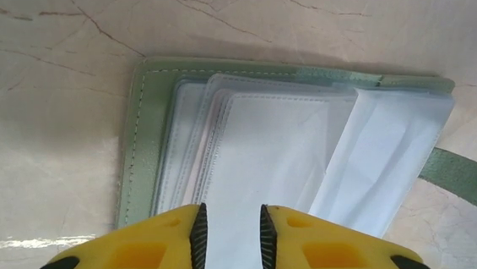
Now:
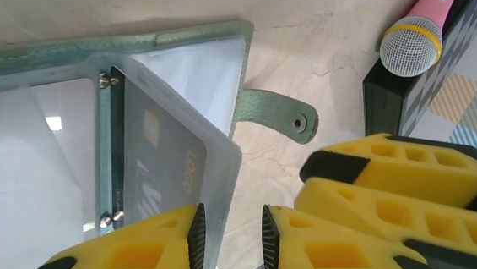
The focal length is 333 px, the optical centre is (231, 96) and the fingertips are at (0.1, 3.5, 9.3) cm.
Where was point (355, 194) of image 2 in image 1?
out of view
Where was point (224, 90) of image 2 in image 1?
[421, 142]
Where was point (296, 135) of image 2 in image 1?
out of view
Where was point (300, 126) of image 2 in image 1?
out of view
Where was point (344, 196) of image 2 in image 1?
out of view
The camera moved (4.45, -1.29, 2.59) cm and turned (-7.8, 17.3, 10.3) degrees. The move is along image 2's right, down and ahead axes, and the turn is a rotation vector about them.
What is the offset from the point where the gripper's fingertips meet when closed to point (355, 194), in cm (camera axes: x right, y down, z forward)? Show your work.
In image 1: out of view, so can't triangulate
Estimated depth ≈ 10.6 cm
Right of the camera = (x − centre x) × depth / focal length = (355 − 231) × 10.6 / 333 = 3.9 cm
Down from the camera = (y − centre y) × depth / focal length = (194 − 96) × 10.6 / 333 = 3.1 cm
Offset = (right, down, depth) − fingertips = (3.9, 3.1, 10.6) − (0.1, 3.5, 9.3) = (3.8, -0.4, 1.3) cm
If I closed now, would that point be between the fingertips? maybe
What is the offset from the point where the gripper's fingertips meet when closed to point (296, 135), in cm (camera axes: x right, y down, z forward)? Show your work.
In image 1: out of view, so can't triangulate
Estimated depth ≈ 18.3 cm
Right of the camera = (x − centre x) × depth / focal length = (296 − 231) × 18.3 / 333 = 3.6 cm
Down from the camera = (y − centre y) × depth / focal length = (135 − 96) × 18.3 / 333 = 2.1 cm
Offset = (right, down, depth) − fingertips = (3.6, 2.1, 18.3) − (0.1, 3.5, 9.3) = (3.5, -1.4, 9.0) cm
If I closed now, would that point be between the fingertips? no
